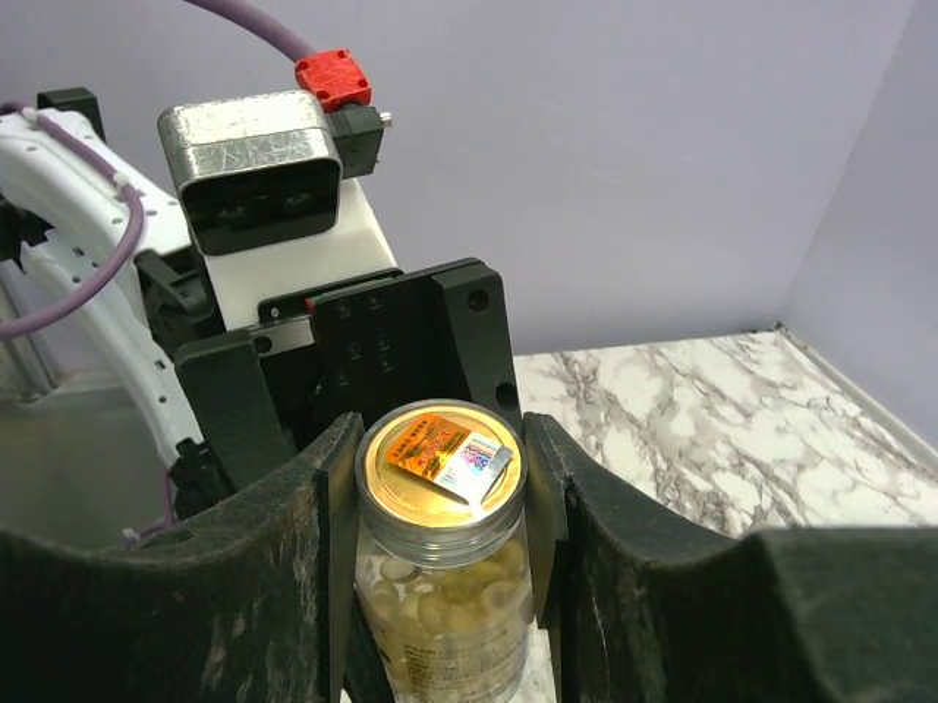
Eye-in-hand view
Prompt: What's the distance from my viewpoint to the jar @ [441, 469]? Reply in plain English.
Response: Around 0.129 m.

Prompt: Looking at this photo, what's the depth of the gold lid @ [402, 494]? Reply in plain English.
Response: Looks like 0.124 m.

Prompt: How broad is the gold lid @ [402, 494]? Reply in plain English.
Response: 0.036 m or so.

